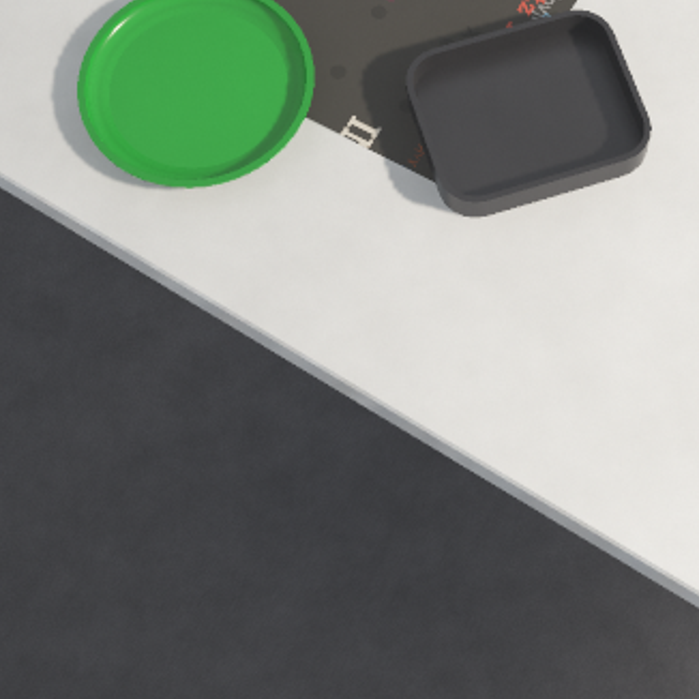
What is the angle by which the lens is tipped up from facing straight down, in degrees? 21
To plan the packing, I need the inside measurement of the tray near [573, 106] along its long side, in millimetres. 130
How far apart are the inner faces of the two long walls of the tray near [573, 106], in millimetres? 105
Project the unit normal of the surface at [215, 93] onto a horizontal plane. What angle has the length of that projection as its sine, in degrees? 0
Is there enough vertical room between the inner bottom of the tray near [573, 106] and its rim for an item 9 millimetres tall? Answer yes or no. yes
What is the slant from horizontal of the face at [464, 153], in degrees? 0
